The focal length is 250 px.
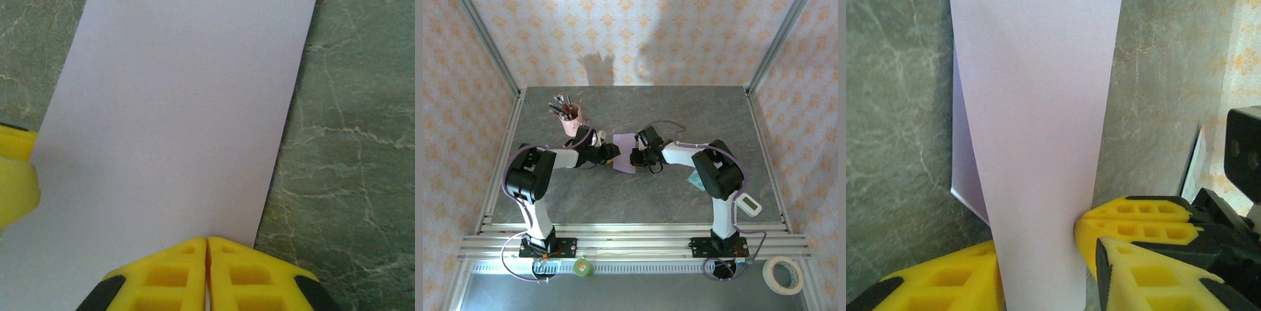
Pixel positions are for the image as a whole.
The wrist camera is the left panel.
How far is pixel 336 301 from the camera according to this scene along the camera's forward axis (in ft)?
0.242

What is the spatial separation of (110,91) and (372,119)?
0.102 meters

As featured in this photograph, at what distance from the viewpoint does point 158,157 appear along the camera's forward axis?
0.336ft

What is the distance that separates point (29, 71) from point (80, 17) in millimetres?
52

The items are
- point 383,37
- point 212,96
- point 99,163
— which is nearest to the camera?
point 383,37

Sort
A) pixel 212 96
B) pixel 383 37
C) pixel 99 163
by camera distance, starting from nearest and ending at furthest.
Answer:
pixel 383 37, pixel 212 96, pixel 99 163

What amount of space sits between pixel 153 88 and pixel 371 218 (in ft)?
0.284

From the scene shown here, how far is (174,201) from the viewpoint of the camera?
99mm

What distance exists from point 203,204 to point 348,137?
5.2 centimetres

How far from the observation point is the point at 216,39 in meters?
0.088

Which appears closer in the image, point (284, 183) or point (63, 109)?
point (284, 183)

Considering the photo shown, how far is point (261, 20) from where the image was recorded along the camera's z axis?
80mm

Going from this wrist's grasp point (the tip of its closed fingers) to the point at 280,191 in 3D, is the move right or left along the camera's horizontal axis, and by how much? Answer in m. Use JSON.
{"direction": "right", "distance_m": 0.022}

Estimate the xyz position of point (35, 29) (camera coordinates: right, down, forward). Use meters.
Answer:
(-0.098, -0.070, 0.141)

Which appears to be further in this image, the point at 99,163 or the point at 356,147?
the point at 99,163

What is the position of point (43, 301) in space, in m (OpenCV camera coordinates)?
(-0.095, 0.084, 0.143)

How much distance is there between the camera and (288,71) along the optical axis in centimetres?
7.7

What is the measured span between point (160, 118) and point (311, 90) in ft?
0.185

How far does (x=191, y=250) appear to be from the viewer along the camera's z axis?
80mm

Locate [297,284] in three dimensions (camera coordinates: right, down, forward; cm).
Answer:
(2.1, 3.1, 6.0)

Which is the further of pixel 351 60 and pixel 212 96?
pixel 212 96

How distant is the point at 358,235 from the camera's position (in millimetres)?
70

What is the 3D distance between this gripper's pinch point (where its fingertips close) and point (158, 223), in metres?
0.025

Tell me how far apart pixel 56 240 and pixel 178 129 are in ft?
0.326

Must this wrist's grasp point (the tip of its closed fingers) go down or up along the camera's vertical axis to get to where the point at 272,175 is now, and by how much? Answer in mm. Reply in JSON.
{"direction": "up", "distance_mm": 28}

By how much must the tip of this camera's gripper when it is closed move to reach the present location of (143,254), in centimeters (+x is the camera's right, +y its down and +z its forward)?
(-2.9, 0.8, 1.5)

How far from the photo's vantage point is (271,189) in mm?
82
